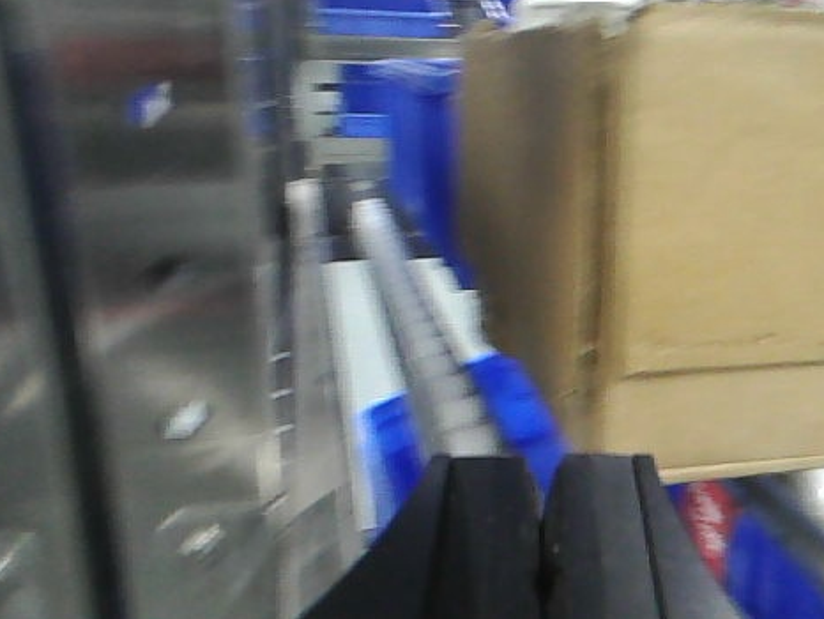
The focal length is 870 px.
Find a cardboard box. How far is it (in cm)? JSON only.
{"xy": [770, 239], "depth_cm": 33.1}
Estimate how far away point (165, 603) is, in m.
0.28
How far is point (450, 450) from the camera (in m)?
0.43
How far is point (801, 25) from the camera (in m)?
0.31
